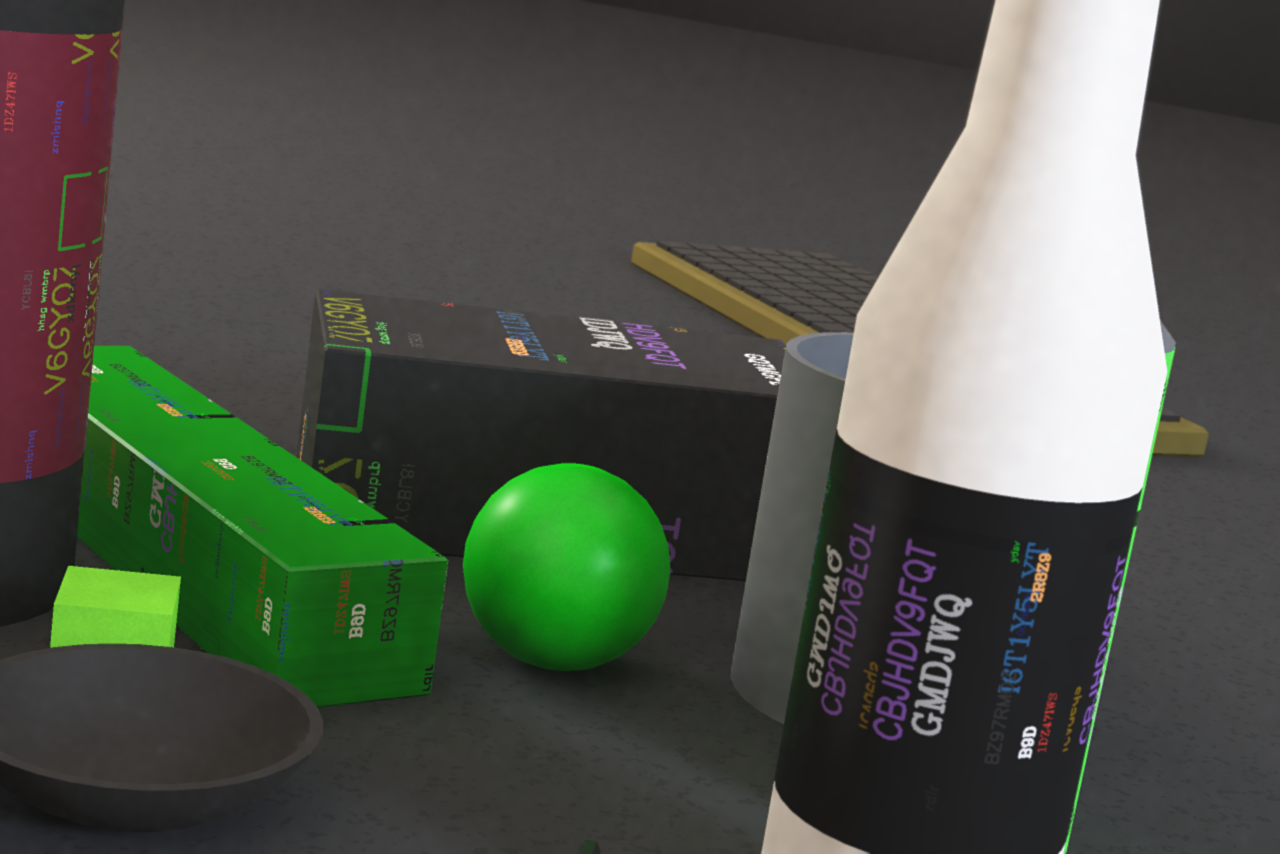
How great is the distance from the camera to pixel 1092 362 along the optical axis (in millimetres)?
391

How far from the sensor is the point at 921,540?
0.400 m

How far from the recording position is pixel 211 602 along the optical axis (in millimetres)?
565

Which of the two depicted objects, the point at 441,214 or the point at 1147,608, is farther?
the point at 441,214

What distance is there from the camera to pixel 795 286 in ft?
3.765

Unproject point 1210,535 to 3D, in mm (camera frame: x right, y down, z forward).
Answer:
(222, 42, 840)

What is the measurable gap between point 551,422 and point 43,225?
184 millimetres

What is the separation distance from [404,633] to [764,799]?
0.101 metres

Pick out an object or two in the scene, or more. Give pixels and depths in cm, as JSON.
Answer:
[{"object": "box", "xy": [254, 541], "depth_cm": 54.4}]

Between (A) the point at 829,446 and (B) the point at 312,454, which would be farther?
(B) the point at 312,454

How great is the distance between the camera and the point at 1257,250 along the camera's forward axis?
1713mm

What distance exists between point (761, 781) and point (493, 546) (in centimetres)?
9.5

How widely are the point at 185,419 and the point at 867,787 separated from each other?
0.299 meters

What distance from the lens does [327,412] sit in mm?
657

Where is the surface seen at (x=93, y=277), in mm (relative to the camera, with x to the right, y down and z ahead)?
(-144, -39, 569)

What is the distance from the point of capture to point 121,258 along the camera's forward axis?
1037mm

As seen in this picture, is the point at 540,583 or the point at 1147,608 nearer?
the point at 540,583

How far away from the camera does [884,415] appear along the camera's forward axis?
0.403 meters
